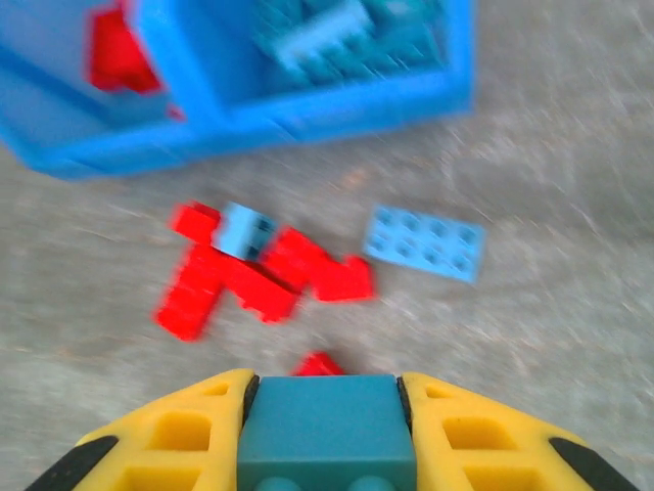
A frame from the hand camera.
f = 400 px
The physical length of the light blue brick near (434,244) comes to roughly 6.6 centimetres.
Width-wise, the light blue brick near (434,244) comes in at 3.2 centimetres.
Measured from the camera, the teal-blue brick near (319,434) is 6.5 centimetres away.
The blue bin has a depth from the camera of 30.9 centimetres.
Measured from the camera, the light blue brick near (434,244) is 23.0 centimetres away.
